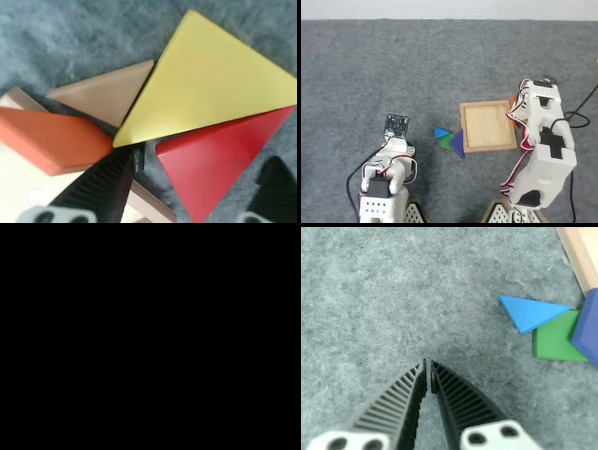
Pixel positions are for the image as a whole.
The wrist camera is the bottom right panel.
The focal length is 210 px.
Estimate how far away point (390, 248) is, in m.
0.161
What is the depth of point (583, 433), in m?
0.134
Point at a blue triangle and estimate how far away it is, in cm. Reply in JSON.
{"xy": [530, 313], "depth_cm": 13.6}
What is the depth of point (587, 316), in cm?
13.3
